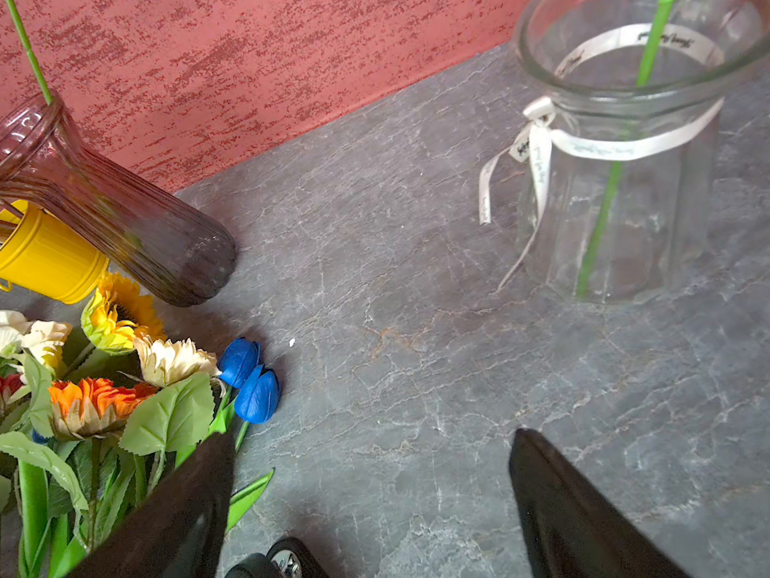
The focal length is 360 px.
How far away along the pointing direction is the stem at <663, 12> from the gripper fingertips?
A. 1.9 centimeters
B. 3.5 centimeters
C. 6.6 centimeters
D. 12.2 centimeters
D.
left or right for the stem at <663, 12>
A. right
B. left
A.
